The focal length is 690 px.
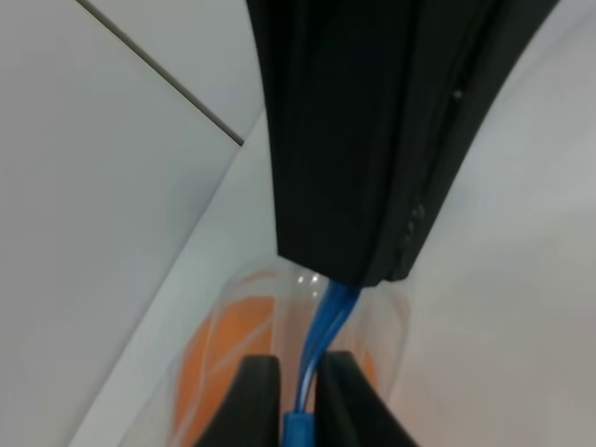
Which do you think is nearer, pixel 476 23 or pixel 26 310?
pixel 476 23

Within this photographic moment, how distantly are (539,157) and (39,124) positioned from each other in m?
0.274

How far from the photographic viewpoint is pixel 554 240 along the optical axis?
0.267 metres

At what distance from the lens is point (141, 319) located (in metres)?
0.467

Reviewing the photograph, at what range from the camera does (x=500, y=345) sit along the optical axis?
0.839ft

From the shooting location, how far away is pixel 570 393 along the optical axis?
22.8cm

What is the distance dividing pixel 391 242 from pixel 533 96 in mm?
224

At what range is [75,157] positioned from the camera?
1.381 feet

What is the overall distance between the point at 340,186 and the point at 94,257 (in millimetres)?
347

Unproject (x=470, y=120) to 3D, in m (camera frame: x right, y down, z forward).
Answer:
(0.029, -0.017, 0.118)

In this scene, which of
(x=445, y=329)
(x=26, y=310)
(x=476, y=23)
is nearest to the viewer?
(x=476, y=23)

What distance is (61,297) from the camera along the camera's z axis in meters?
0.425

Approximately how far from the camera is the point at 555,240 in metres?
0.267

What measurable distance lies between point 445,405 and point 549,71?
162mm

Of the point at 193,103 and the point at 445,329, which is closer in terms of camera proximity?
the point at 445,329

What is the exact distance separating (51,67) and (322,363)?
344mm

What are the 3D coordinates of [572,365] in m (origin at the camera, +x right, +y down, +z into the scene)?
(0.091, 0.047, 0.233)

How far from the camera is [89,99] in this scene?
423 mm

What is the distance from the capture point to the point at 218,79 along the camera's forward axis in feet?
1.607

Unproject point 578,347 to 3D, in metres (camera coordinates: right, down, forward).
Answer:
(0.093, 0.042, 0.235)

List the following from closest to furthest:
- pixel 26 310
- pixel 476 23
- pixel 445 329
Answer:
pixel 476 23
pixel 445 329
pixel 26 310

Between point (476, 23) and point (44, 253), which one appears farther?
point (44, 253)

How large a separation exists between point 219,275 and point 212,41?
0.543 feet
